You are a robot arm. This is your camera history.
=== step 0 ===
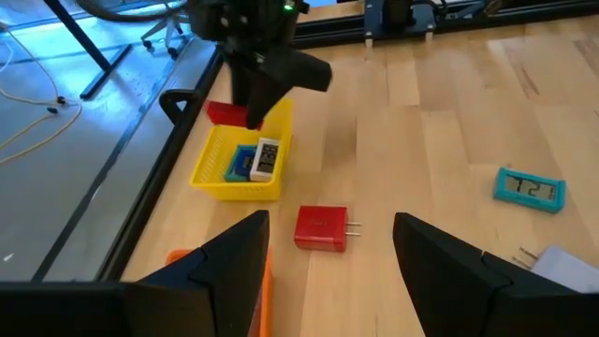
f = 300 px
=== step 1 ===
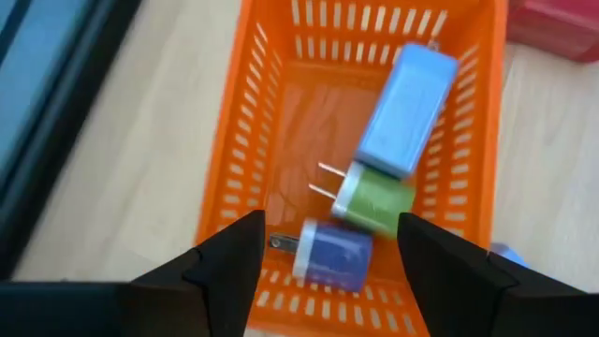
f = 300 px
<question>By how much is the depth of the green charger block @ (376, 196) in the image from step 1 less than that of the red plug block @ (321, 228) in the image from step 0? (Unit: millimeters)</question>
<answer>196 mm</answer>
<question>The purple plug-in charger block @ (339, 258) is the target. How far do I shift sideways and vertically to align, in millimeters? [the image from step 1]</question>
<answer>7 mm right, 31 mm down</answer>
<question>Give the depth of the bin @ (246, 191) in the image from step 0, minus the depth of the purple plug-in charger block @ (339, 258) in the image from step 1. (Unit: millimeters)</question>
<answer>239 mm</answer>
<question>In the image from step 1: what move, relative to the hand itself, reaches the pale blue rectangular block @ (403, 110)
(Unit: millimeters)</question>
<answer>34 mm right, 35 mm up, 37 mm forward</answer>
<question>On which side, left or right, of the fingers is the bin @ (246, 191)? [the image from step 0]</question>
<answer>left</answer>
